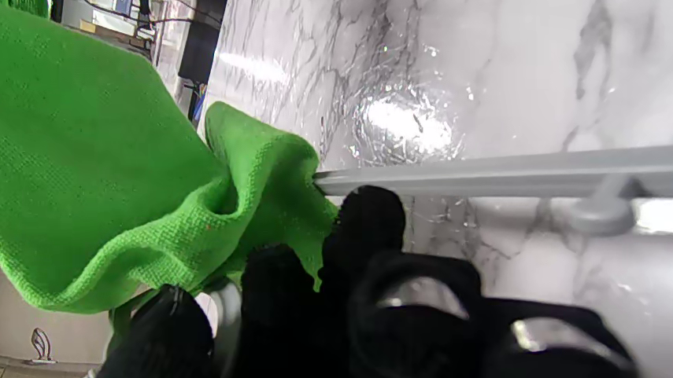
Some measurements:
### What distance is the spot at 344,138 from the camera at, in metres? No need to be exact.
0.30 m

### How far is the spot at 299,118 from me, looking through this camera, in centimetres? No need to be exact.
38 cm

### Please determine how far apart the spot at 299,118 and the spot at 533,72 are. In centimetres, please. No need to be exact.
23 cm

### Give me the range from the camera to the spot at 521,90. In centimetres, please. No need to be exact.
18 cm

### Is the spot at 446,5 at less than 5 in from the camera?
no

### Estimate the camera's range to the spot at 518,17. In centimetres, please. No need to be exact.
19 cm

